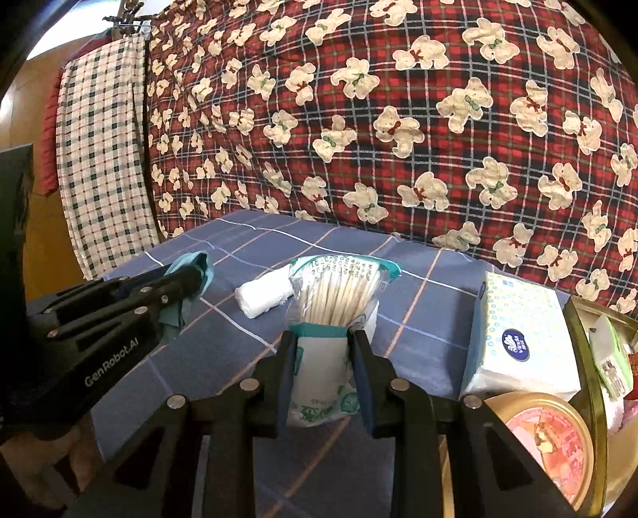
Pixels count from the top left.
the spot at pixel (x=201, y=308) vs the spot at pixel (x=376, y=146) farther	the spot at pixel (x=376, y=146)
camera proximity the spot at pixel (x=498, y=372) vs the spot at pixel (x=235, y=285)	the spot at pixel (x=498, y=372)
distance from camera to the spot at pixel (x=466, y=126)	22.9cm
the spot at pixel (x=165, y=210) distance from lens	71.8cm
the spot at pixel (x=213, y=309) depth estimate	24.6cm
